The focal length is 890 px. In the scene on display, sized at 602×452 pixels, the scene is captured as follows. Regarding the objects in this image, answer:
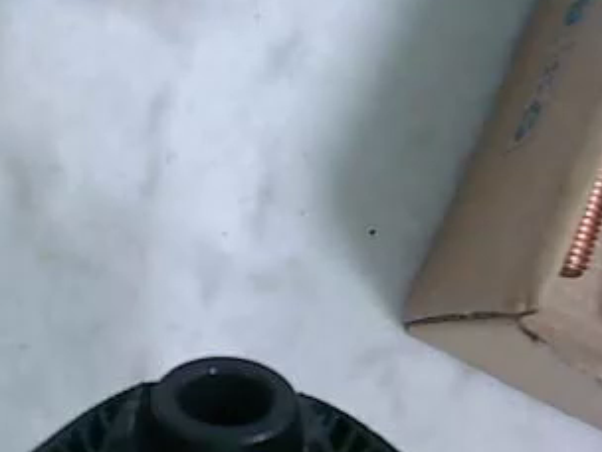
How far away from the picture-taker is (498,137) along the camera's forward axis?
16.4 cm

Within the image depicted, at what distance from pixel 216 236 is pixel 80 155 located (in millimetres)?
28

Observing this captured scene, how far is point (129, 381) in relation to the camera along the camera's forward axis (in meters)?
0.156

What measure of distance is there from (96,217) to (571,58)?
0.279 ft

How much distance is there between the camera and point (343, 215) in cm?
16.8

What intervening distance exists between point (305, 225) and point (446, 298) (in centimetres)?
3.2

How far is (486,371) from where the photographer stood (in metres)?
0.166

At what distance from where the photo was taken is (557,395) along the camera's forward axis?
0.157 metres

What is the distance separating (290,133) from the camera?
0.555 feet

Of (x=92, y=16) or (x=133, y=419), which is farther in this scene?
(x=92, y=16)

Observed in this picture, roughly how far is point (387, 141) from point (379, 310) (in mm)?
32

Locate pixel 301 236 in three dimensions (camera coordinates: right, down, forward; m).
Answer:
(0.000, 0.002, 0.166)

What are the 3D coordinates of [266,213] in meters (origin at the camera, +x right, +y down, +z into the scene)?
(-0.006, -0.002, 0.166)

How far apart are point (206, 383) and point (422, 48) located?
0.085 m

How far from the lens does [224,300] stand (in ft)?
0.531

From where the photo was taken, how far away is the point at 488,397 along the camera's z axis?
0.551ft

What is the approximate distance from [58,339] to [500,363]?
0.077 m

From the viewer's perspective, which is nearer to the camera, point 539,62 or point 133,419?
point 133,419

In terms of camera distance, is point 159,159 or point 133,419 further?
point 159,159

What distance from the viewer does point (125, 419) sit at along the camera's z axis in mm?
121

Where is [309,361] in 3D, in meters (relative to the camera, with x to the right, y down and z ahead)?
(0.002, 0.025, 0.163)
